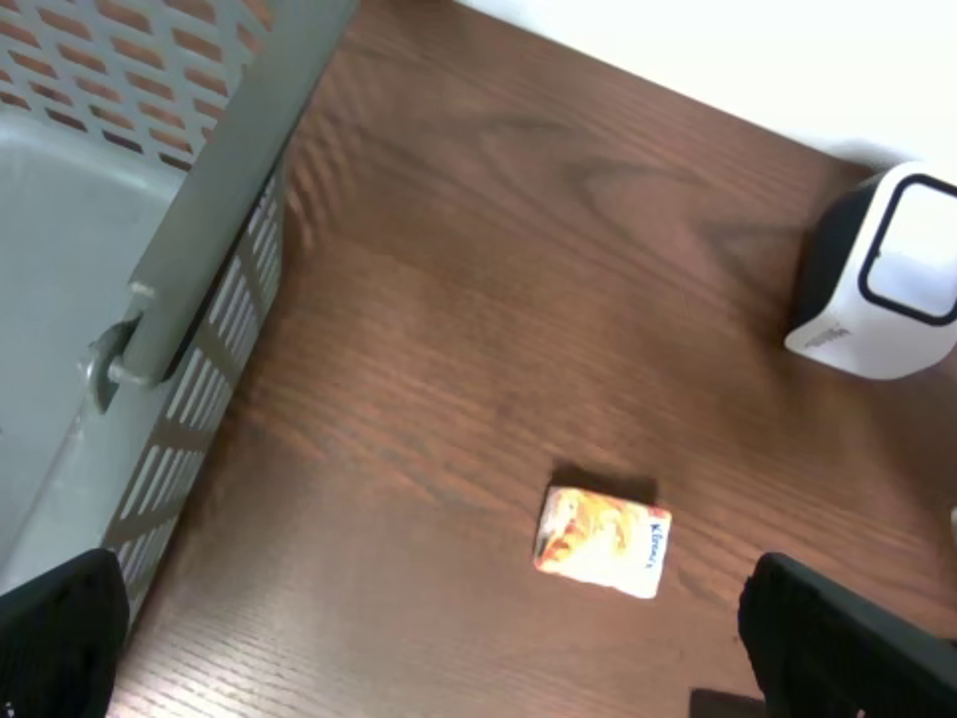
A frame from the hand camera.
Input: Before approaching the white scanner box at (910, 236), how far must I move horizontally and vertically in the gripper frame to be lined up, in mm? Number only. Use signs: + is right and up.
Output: [301, -35]
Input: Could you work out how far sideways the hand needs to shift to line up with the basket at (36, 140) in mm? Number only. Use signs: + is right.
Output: -250
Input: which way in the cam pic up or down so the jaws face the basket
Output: up
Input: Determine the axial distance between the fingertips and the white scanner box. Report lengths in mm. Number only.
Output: 326
